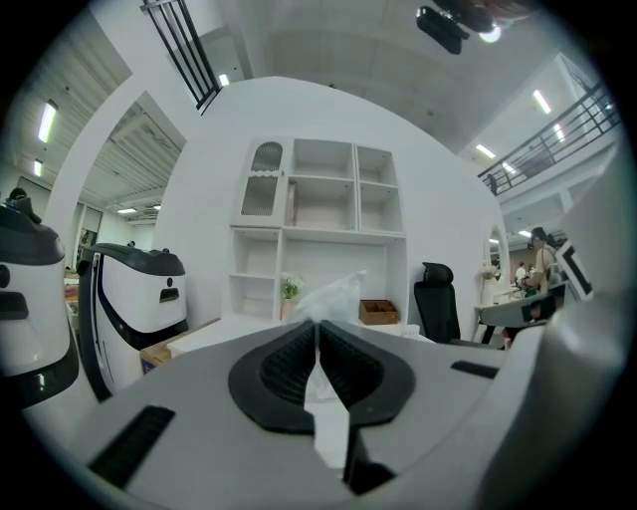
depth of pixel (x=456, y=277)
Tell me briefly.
1.018 m or so.
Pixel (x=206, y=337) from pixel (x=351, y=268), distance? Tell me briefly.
roughly 0.862 m
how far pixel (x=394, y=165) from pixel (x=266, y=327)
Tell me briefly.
Somewhere around 1.210 m.
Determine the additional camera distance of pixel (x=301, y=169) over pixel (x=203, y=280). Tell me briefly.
By about 0.148 m.
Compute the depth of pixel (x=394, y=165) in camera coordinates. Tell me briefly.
About 0.843 m.
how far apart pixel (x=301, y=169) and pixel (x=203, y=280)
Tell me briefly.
The distance is about 1.075 m.
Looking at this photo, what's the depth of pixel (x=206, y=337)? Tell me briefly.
The depth is 0.440 m.
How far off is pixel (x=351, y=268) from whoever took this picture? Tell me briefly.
Around 0.975 m.
